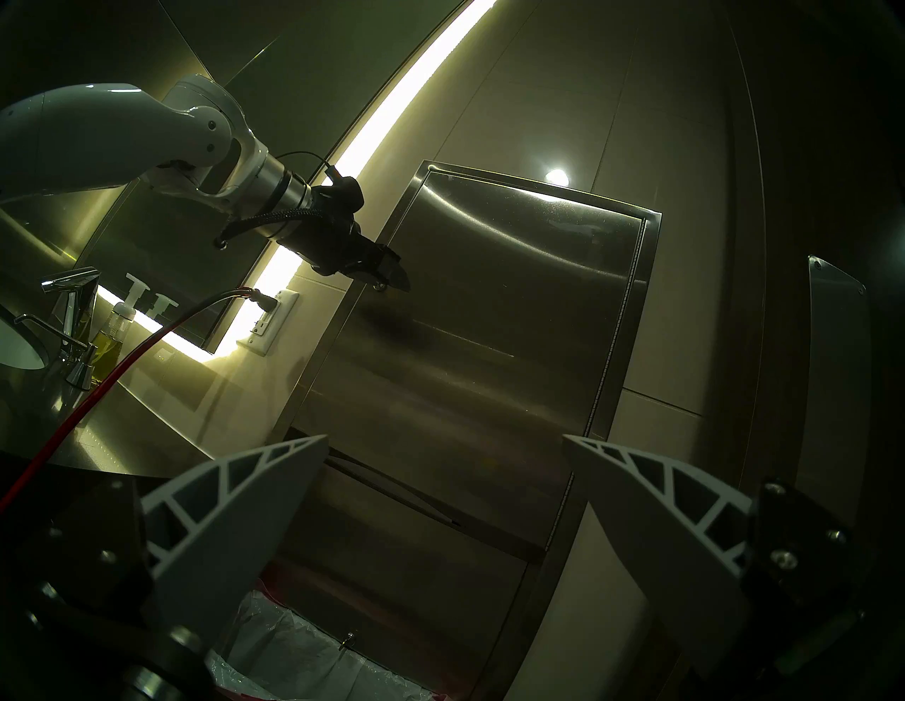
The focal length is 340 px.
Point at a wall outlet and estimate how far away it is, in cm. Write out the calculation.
Pixel: (259, 341)
Edge pixels: (249, 349), (297, 292)
Span in the image = √((297 − 249)² + (349 − 292)²) = 75 px
Actual span ≈ 12.6 cm
Depth = focal length × actual span ÷ span in the image = 340 × 12.6 ÷ 75 = 57.1 cm
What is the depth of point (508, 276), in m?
0.52
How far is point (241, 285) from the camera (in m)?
0.54
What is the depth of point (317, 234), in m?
0.37
